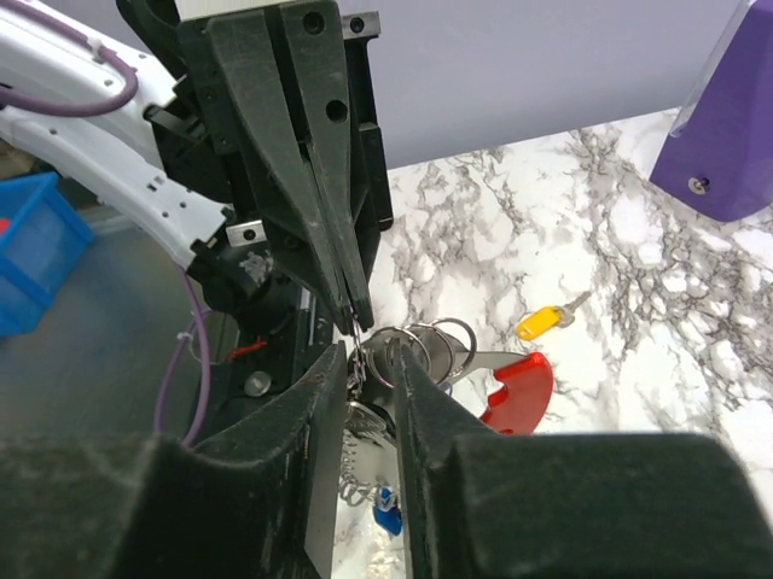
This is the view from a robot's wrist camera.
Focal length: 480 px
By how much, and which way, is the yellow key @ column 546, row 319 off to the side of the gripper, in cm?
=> Right: 16 centimeters.
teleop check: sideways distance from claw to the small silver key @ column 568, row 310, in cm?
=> Right: 19 centimeters.
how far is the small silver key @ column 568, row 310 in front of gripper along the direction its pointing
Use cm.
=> About 21 centimeters.
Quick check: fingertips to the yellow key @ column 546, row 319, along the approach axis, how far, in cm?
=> About 20 centimeters.
